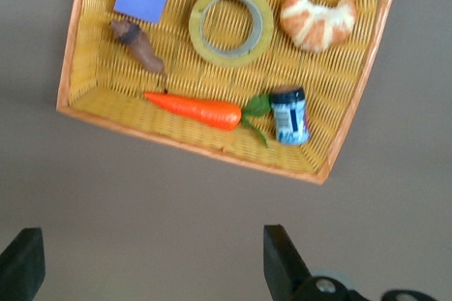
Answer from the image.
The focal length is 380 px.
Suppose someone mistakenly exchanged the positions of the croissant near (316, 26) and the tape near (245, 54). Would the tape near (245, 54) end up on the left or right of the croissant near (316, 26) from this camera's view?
right
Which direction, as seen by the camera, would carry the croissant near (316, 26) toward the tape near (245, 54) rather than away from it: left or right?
left
